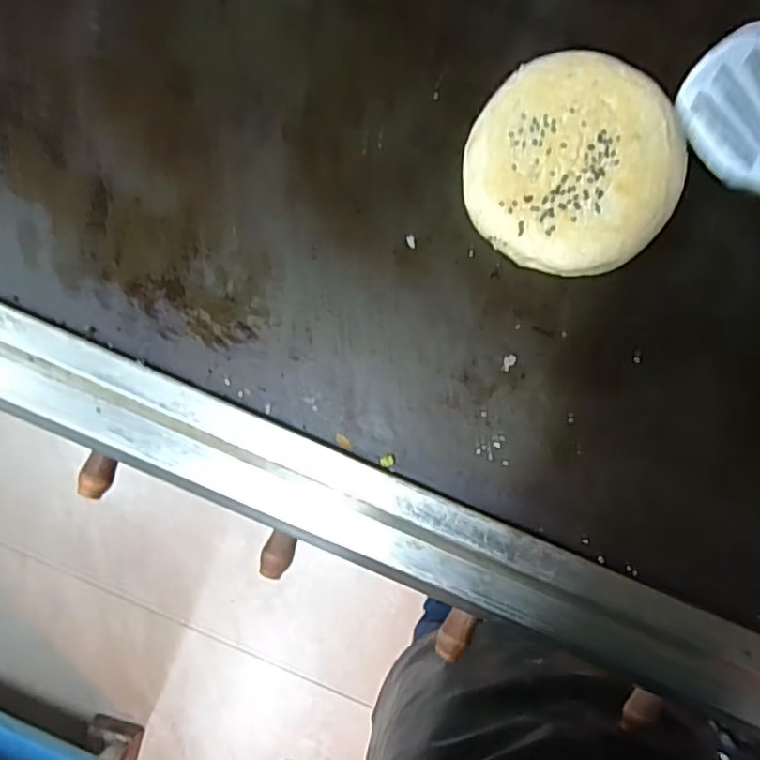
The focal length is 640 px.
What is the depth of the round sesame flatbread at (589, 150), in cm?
36.9
